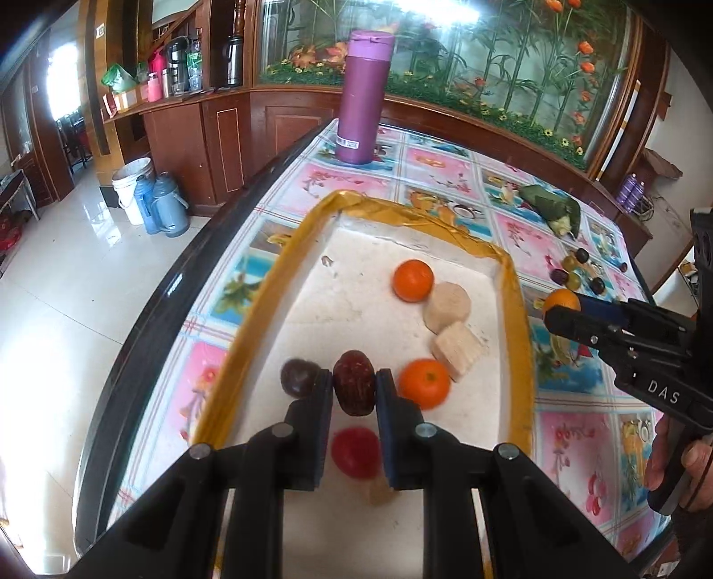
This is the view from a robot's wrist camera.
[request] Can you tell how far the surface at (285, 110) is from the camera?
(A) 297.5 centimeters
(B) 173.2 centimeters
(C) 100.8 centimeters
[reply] (C)
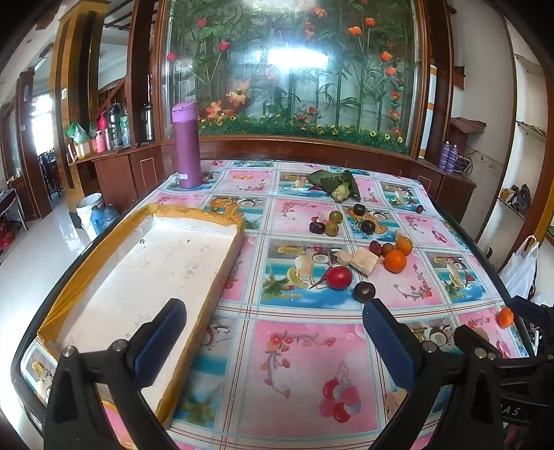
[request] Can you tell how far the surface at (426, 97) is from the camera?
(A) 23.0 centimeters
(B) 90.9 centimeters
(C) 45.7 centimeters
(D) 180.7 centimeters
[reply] (B)
